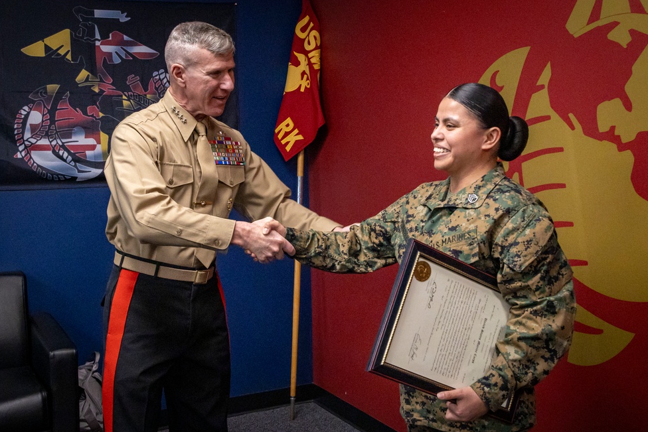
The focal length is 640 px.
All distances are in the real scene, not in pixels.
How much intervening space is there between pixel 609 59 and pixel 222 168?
1356 millimetres

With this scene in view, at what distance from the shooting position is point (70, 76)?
338cm

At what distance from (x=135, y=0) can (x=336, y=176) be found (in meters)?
1.48

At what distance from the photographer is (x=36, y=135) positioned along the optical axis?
3333mm

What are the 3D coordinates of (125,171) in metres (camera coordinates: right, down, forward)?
(-0.63, -0.14, 2.03)

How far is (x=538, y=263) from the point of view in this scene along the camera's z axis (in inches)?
60.3

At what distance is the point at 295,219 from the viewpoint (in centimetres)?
251

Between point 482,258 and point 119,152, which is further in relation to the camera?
point 119,152

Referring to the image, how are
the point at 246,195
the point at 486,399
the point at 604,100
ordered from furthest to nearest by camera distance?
1. the point at 246,195
2. the point at 604,100
3. the point at 486,399

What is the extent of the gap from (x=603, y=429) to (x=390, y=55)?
6.35ft

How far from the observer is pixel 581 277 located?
2174 mm

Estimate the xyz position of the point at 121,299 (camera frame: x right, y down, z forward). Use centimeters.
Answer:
(-68, 28, 215)

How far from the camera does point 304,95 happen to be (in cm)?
368

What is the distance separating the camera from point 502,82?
8.11ft

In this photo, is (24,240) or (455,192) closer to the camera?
(455,192)

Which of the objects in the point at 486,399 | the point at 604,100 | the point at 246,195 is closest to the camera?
the point at 486,399

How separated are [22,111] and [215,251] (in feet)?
5.70

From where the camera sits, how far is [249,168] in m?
2.51

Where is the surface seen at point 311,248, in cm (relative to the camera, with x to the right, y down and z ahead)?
(-4, 10, 204)

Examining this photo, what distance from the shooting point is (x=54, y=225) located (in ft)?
11.1

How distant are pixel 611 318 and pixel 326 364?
211cm

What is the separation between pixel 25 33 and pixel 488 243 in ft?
9.05
